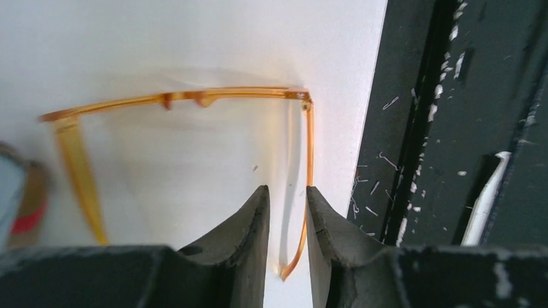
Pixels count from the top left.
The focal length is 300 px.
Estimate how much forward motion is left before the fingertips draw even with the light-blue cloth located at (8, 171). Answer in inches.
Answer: That'd be 1.4 inches.
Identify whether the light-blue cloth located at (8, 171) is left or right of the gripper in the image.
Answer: Left!
